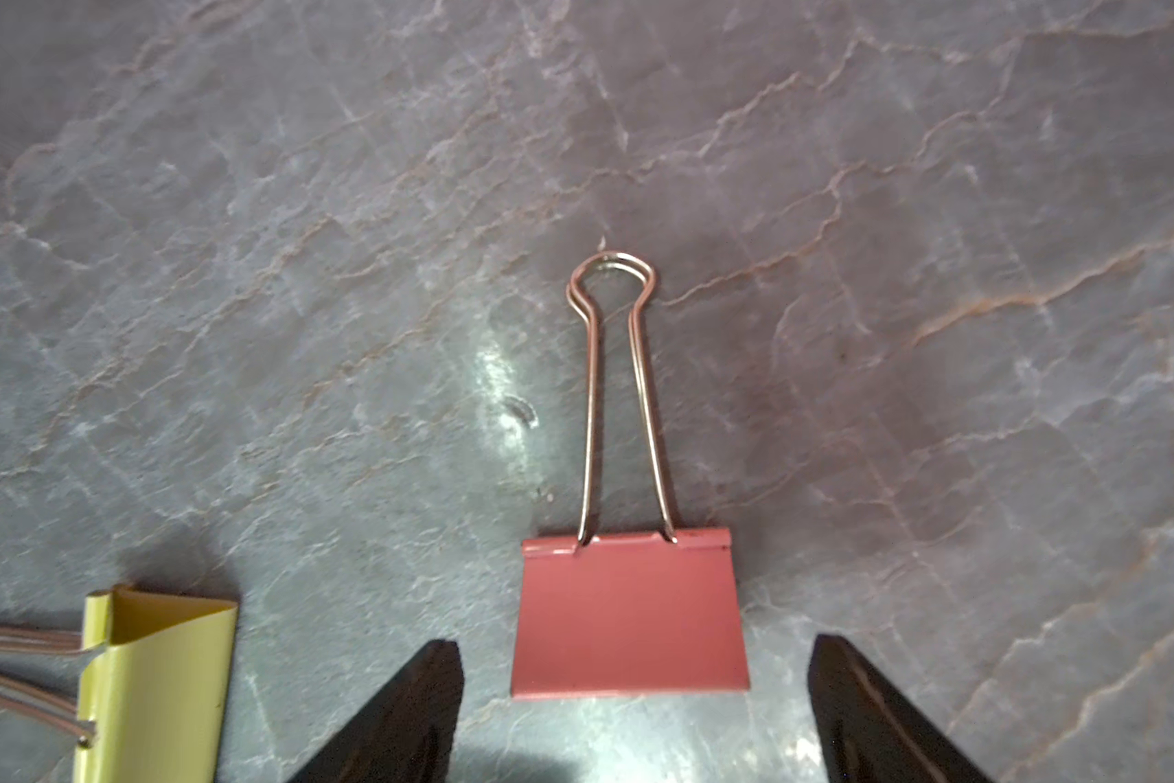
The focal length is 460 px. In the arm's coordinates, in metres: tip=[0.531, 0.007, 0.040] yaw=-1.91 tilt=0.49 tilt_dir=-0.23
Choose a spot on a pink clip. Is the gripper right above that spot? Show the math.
Pink clip: pixel (627, 613)
Spot straight below the gripper: (631, 665)
Offset right in the picture ≈ -0.002 m
Offset up in the picture ≈ 0.008 m
Picture right, in the arm's axes = (cos(yaw), sin(yaw)) = (cos(-1.91), sin(-1.91)) = (-0.333, -0.943)
Picture up, in the arm's axes = (-sin(yaw), cos(yaw)) = (0.943, -0.333)
Move = offset right · picture right + offset up · picture up = -0.002 · (-0.333, -0.943) + 0.008 · (0.943, -0.333) = (0.008, -0.001) m
New position = tip + move = (0.531, 0.007) + (0.008, -0.001) = (0.539, 0.006) m
Length of the move = √(0.008² + (-0.001)²) = 0.008 m
Lined up (within 0.02 m)? 0.008 < 0.02, so yes
